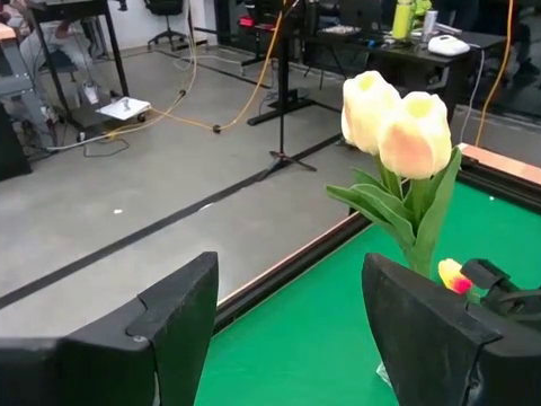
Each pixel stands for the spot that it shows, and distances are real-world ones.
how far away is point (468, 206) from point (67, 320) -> Approximately 1.53 meters.
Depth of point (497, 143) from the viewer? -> 2.70 meters.
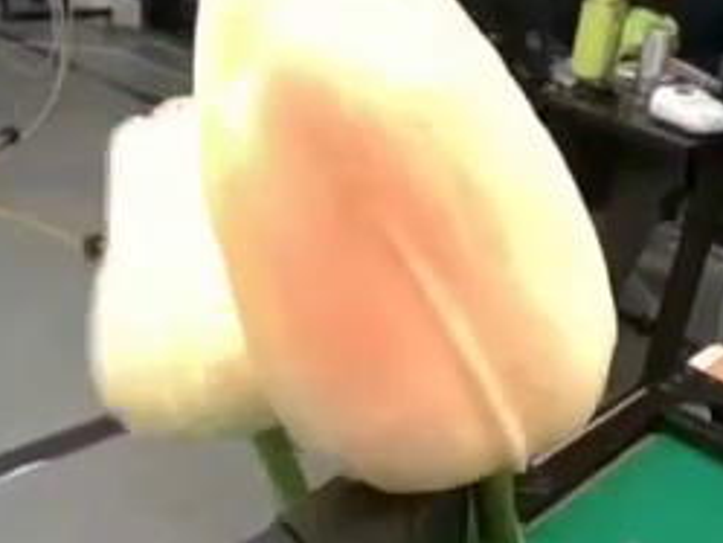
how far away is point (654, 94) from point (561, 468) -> Approximately 1.61 meters.
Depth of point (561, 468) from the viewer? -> 0.58 meters.
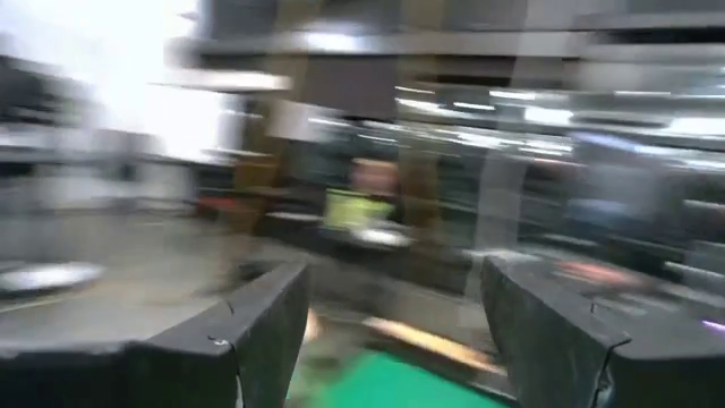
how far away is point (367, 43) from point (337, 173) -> Approximately 1.31 meters.
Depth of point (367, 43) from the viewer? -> 3.53 meters.
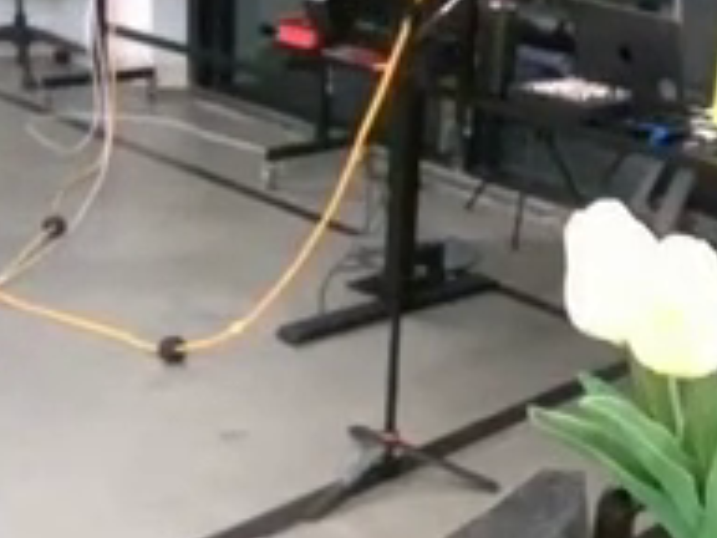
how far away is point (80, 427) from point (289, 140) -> Approximately 2.45 meters.
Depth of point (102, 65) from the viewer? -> 5.45 meters.
